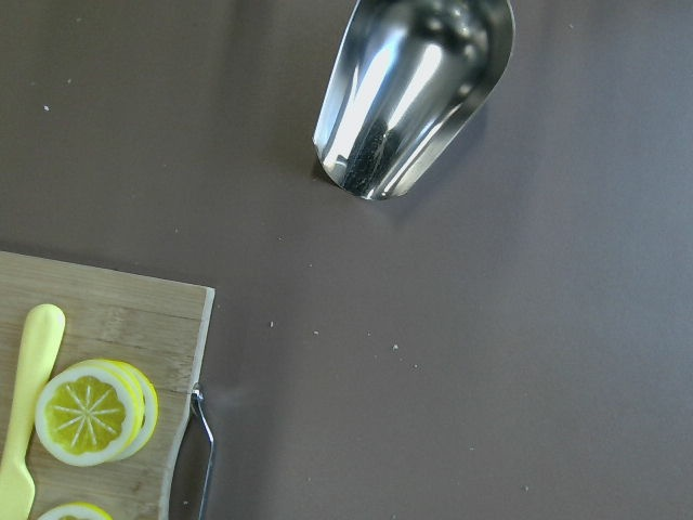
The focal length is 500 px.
How far is it from the metal scoop at pixel 417,91 over to the spot at 300,189?
A) 0.302 m B) 0.534 m C) 0.097 m D) 0.171 m
C
How far away does the spot at 250,219 sit from the point where this was shot?
A) 0.328 m B) 0.158 m C) 0.076 m
A
what's the real distance the spot at 326,211 to the spot at 274,313
A) 0.266 m B) 0.141 m C) 0.075 m D) 0.502 m
C
what is distance between the spot at 74,94 and the spot at 96,193
A) 0.144 m B) 0.068 m C) 0.301 m
B
camera to the spot at 74,94 distance pls
A) 0.332 m B) 1.532 m C) 0.154 m D) 0.713 m
A
Quick one: depth of the metal scoop at pixel 417,91?
A) 0.037 m B) 0.314 m C) 0.154 m D) 0.075 m
B
